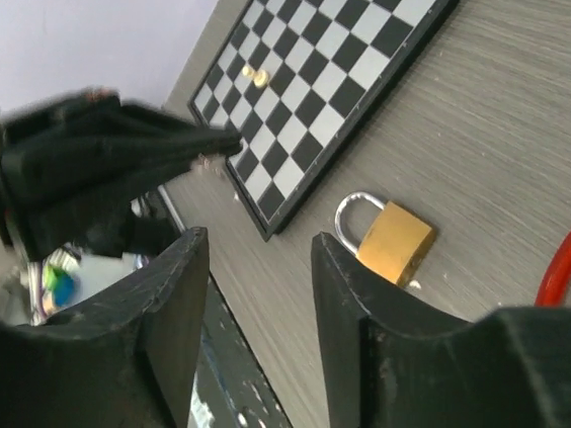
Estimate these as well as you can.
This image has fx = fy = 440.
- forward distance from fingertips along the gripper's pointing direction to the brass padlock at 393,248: 114 mm
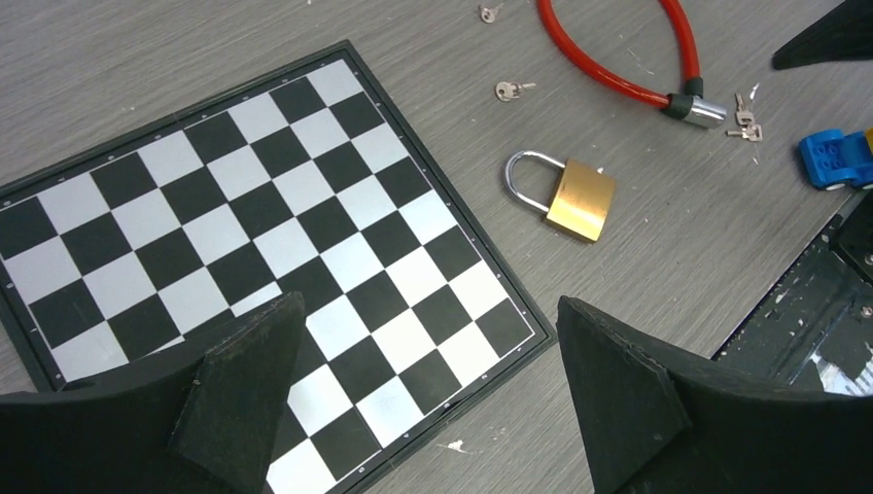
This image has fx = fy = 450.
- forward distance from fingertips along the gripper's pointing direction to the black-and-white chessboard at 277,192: 172 mm
